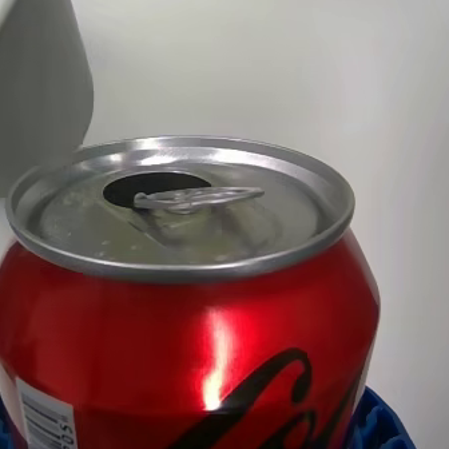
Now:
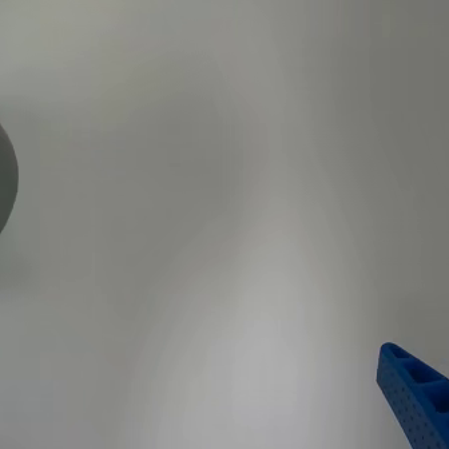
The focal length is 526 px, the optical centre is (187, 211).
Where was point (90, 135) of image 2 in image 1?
[171, 110]
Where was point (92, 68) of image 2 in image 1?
[198, 41]
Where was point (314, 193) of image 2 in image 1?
[375, 254]
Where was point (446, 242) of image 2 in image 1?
out of view
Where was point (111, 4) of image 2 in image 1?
out of view
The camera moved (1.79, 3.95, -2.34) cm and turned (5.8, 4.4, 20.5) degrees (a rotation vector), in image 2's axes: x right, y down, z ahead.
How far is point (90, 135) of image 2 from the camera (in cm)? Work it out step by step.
Match in image 1: (171, 110)
Lens distortion: small
Without the rotation = (171, 110) rotated by (-5.8, -4.4, -20.5) degrees = (107, 182)
Disparity in y = 182 - 135 = 47 px
Pixels from centre = 182 - 211 = -29 px
Depth = (focal length * move down - pixels from centre * move ahead) / disparity = (526 * 3.95 - (-29) * (-2.34)) / 47 = (2077.7 - 67.86) / 47 = 2009.84 / 47 = 42.8 cm
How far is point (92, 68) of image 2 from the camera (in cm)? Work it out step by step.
Match in image 1: (198, 41)
Lens distortion: small
Without the rotation = (198, 41) rotated by (-5.8, -4.4, -20.5) degrees = (109, 110)
Disparity in y = 110 - 68 = 42 px
Pixels from centre = 110 - 211 = -101 px
Depth = (focal length * move down - pixels from centre * move ahead) / disparity = (526 * 3.95 - (-101) * (-2.34)) / 42 = (2077.7 - 236.34) / 42 = 1841.36 / 42 = 43.8 cm
